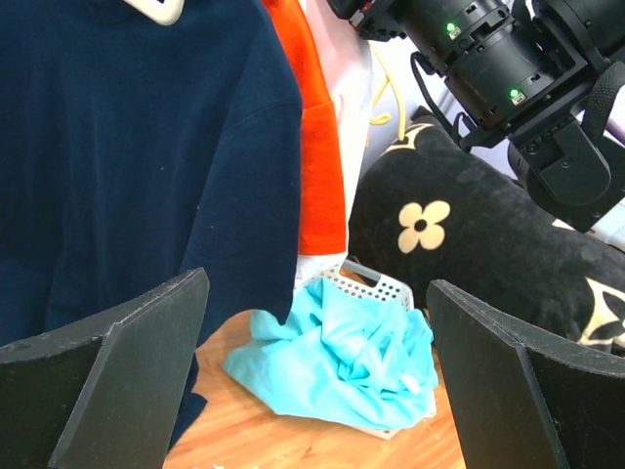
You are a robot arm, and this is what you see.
- Say the depth of the white basket near (376, 286). In cm, please.
- Looks like 74.8 cm.
- Say the depth of the navy t-shirt near (127, 166). In cm, please.
- Looks like 35.1 cm.
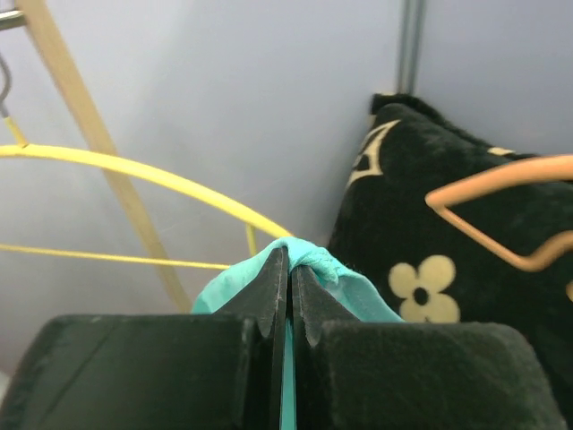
- Say the depth of the spot at (451, 266). In cm, please.
- Looks like 43.0 cm.
- Say the depth of the teal cloth near (309, 260). In cm, please.
- Looks like 13.6 cm.
